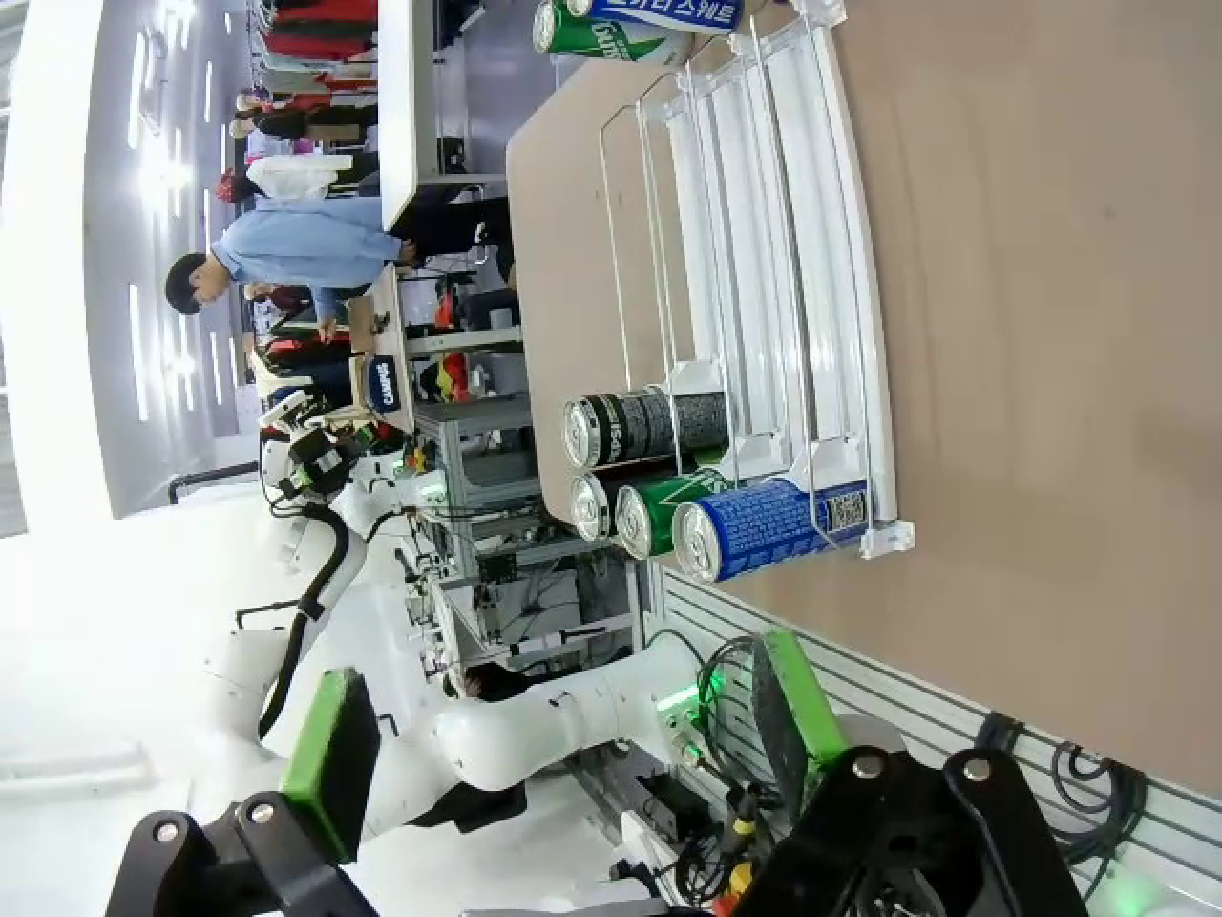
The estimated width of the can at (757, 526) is 4.7 centimetres.
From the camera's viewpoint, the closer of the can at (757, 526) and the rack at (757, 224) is the can.
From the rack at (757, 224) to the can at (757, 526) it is 25.3 centimetres.
